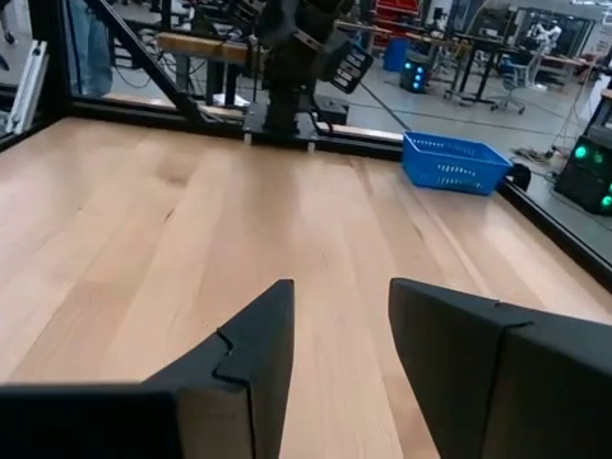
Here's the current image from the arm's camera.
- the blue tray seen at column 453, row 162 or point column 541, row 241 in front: Point column 541, row 241.
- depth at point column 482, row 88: 4.9 metres.
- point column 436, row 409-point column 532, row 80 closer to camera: Point column 436, row 409.
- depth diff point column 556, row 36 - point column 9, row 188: 4.0 metres.
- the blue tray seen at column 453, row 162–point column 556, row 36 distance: 5.0 metres.
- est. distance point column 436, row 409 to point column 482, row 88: 5.6 metres.
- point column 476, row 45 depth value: 4.7 metres.
